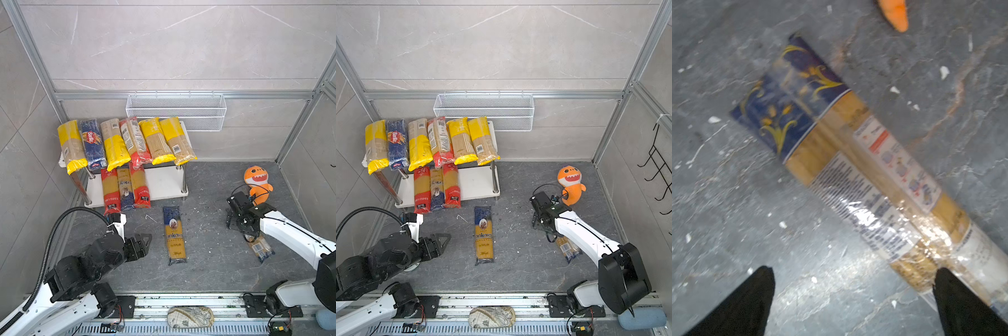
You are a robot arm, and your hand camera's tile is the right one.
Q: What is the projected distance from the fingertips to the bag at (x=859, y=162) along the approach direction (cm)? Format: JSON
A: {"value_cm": 6.7}
